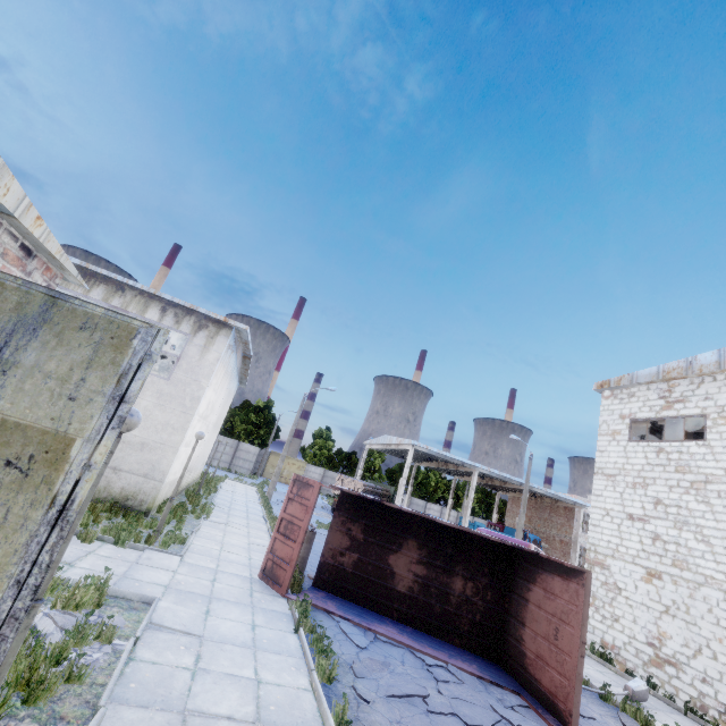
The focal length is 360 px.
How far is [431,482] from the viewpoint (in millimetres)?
63156

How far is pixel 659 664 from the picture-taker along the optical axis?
12016 mm

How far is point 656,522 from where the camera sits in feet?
44.7

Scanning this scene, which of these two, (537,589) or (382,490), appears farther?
(382,490)

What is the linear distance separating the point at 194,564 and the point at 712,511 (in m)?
16.6

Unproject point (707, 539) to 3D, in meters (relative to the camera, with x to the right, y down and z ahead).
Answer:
(11.44, 5.86, 12.06)

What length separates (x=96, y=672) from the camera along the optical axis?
16.5 ft

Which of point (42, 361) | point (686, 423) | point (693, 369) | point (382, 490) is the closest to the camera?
point (42, 361)

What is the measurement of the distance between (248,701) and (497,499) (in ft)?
165

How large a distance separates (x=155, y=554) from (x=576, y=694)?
10398 millimetres

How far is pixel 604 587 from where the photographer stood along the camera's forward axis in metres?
14.5

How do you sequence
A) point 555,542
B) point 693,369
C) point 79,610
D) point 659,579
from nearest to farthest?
point 79,610
point 659,579
point 693,369
point 555,542

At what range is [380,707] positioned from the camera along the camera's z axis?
632 centimetres

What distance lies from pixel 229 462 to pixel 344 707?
42.8 m

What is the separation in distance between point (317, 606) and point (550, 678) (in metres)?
5.67

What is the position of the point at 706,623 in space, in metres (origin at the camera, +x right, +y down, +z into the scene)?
(10.71, 8.12, 11.33)

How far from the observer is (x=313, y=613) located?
373 inches

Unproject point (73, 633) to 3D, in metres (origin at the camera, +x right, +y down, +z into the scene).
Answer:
(-4.01, 3.74, 5.02)

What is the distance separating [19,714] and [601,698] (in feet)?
42.2

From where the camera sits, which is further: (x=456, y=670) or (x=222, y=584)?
(x=222, y=584)

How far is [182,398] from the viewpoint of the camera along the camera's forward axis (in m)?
14.5

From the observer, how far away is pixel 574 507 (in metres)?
38.4

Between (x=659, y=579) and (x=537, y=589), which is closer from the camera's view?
(x=537, y=589)
